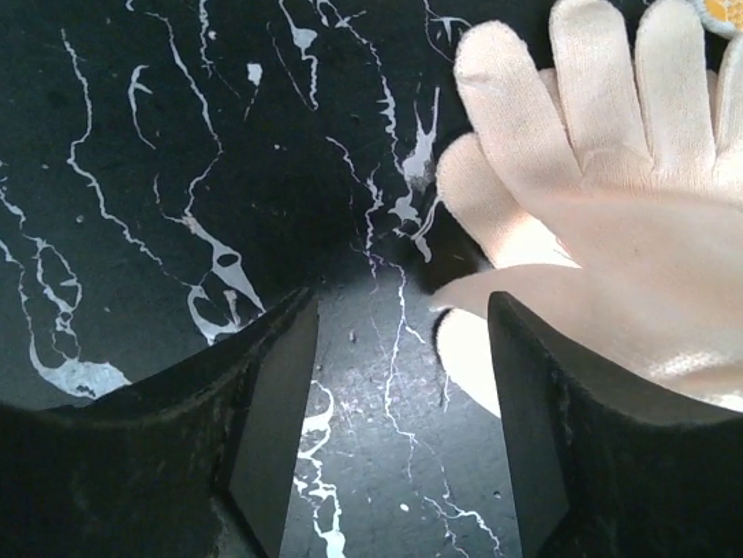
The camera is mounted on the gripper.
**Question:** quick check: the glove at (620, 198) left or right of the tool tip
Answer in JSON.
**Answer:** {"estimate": "right"}

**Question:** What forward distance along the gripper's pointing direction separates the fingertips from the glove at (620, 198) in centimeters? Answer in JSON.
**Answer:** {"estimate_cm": 5.1}

